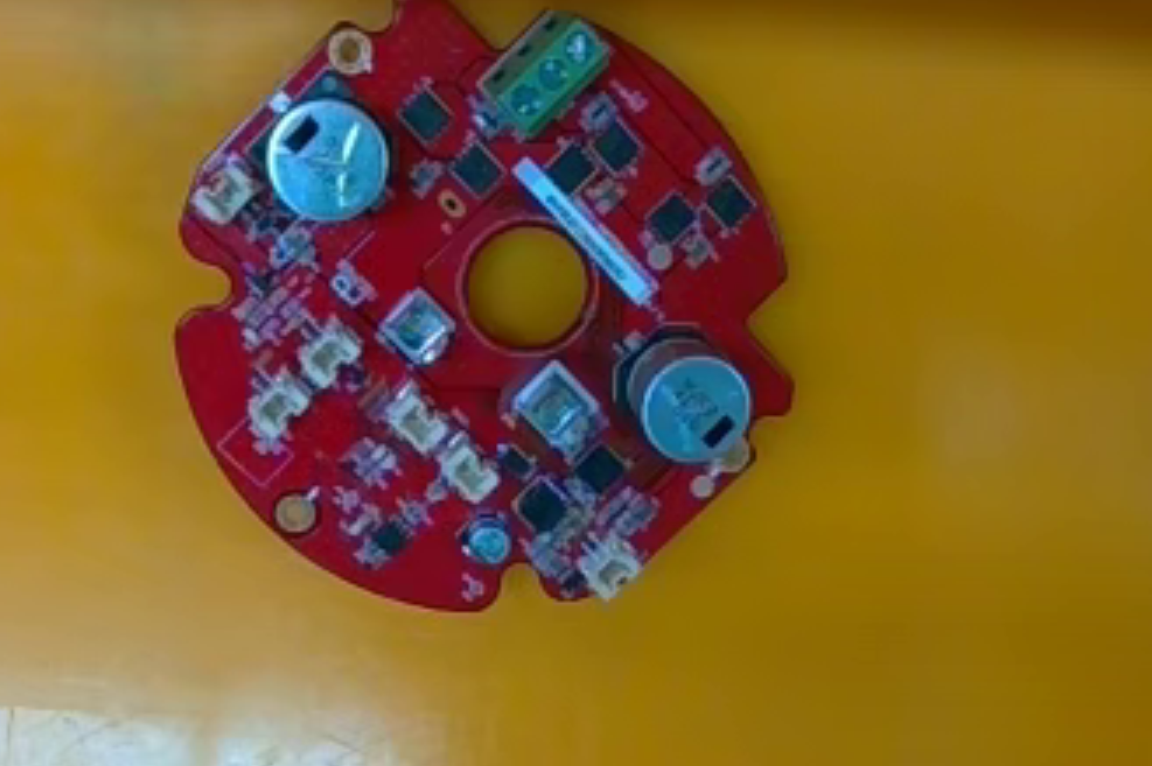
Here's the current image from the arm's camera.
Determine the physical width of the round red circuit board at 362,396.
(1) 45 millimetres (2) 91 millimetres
2
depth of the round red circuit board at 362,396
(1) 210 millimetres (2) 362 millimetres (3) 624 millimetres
1
